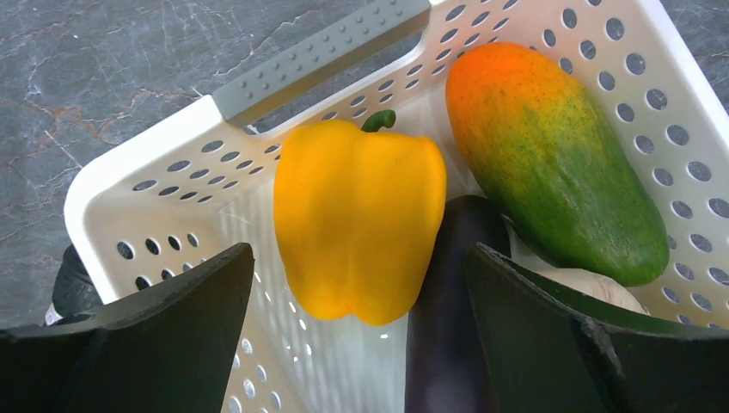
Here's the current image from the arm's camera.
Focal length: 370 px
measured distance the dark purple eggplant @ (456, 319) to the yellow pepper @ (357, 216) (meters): 0.061
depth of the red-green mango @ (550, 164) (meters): 0.141
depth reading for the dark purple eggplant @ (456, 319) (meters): 0.153
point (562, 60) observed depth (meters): 0.165
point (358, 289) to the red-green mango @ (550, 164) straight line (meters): 0.088
